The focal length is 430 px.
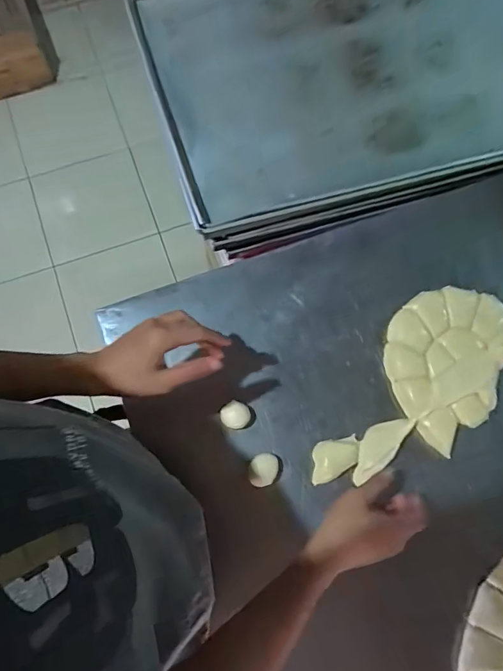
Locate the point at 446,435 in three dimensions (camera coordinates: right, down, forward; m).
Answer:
(0.256, 0.134, 0.553)

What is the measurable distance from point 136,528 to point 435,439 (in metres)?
0.400

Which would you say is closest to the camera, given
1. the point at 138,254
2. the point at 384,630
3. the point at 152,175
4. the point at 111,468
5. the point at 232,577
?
the point at 111,468

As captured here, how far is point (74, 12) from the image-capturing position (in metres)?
2.205

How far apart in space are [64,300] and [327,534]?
5.225ft

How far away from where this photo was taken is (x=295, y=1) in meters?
0.783

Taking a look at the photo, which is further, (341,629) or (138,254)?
(138,254)

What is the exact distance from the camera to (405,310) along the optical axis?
0.612m

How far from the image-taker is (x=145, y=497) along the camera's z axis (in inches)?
14.33

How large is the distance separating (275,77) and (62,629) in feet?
2.604

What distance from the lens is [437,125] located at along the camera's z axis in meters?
0.731

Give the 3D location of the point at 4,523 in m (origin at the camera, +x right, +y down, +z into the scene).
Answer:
(-0.132, 0.102, 0.220)

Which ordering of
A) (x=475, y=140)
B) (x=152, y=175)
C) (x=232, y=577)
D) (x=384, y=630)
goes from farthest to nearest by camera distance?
(x=152, y=175) > (x=475, y=140) > (x=384, y=630) > (x=232, y=577)

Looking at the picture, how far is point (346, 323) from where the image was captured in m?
0.607

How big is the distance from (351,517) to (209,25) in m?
0.766

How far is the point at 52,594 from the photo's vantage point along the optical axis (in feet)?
0.733

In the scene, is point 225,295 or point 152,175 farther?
point 152,175

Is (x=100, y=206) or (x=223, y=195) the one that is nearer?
(x=223, y=195)

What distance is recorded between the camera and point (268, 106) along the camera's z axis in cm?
73.7

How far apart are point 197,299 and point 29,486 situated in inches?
15.57

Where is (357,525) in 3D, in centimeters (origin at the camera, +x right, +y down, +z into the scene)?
(11.2, 20.2, 43.5)

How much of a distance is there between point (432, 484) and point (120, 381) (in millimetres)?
425

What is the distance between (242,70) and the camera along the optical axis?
2.420ft
